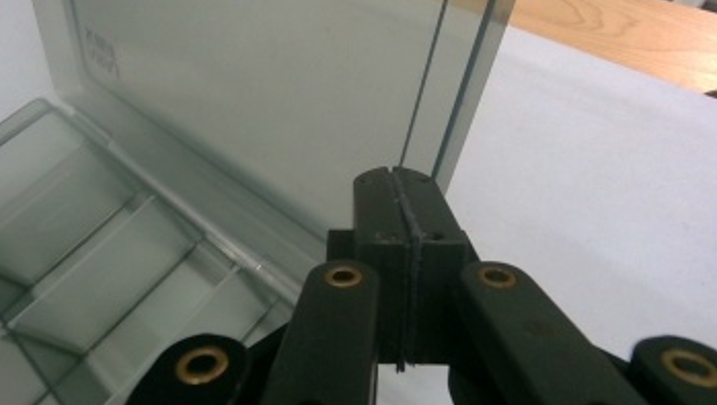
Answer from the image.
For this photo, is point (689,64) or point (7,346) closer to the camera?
Point (7,346).
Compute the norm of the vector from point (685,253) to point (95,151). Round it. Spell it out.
Twenty-five centimetres.
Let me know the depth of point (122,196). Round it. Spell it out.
Twenty-one centimetres.
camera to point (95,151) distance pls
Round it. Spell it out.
Nineteen centimetres.
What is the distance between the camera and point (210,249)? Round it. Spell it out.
Twenty centimetres.
